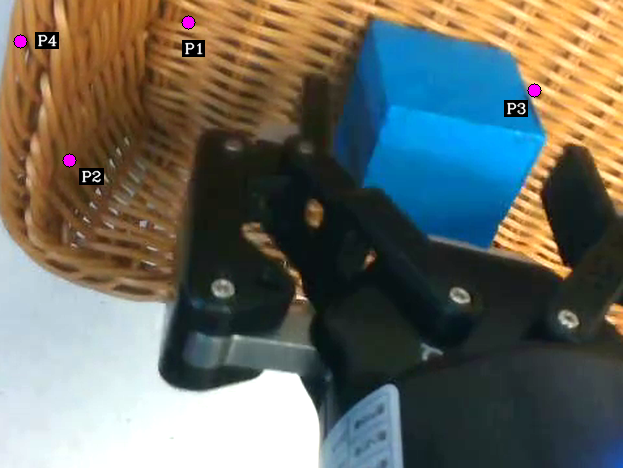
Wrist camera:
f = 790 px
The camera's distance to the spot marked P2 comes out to ten inches.
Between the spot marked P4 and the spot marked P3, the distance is seven inches.
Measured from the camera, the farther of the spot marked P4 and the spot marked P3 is the spot marked P3.
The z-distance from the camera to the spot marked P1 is ten inches.
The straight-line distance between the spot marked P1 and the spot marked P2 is two inches.
